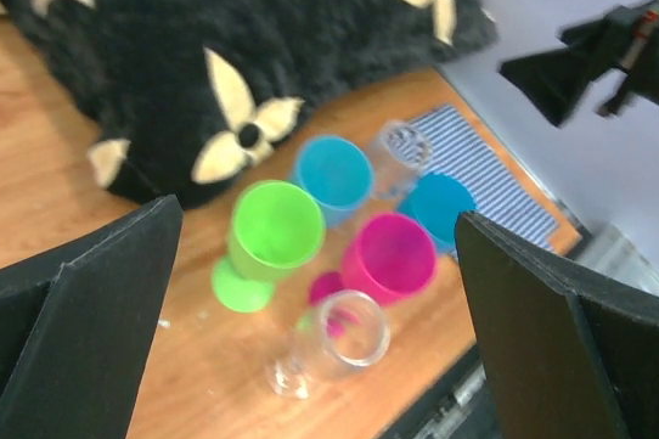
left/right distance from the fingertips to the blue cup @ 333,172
right 1.2 cm
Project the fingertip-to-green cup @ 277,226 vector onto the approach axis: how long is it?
17.3 cm
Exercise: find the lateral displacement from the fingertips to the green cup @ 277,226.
left 4.5 cm
